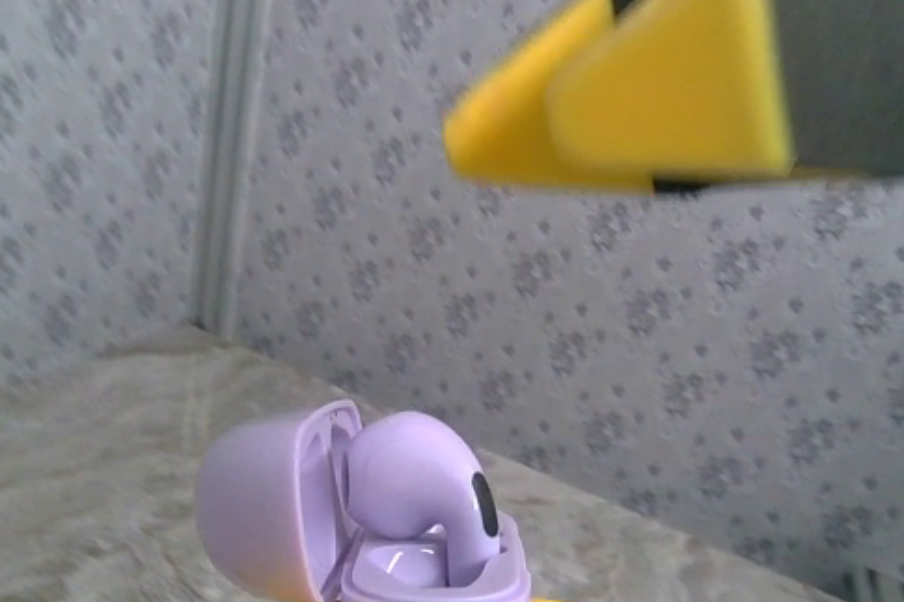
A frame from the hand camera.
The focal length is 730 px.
Mirror this picture across its horizontal midline: is the lid now right or left of centre?
Left

After a quarter turn counterclockwise, is the earbud @ <414, 478> below or above the lid?
Above

